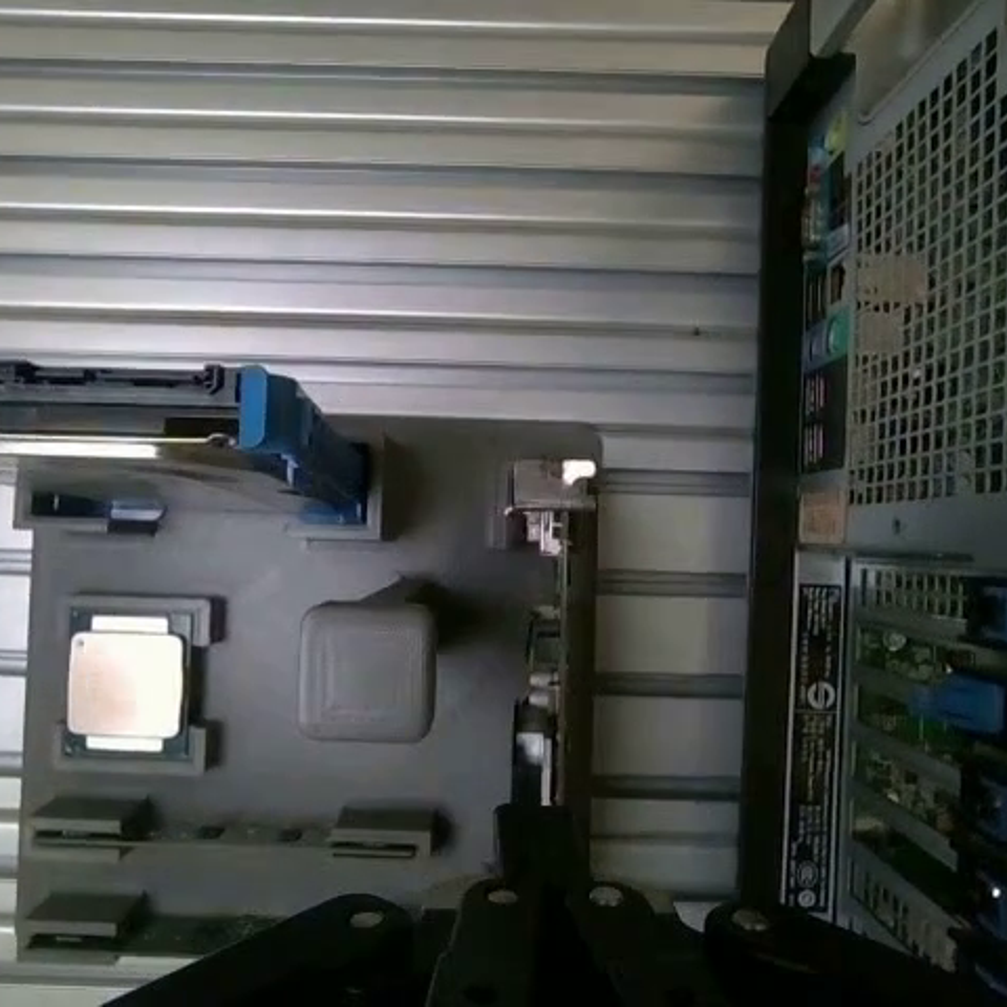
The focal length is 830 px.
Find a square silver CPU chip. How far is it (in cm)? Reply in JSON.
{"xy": [124, 676], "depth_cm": 30.0}
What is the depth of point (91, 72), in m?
0.336
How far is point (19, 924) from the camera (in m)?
0.289
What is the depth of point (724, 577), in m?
0.323
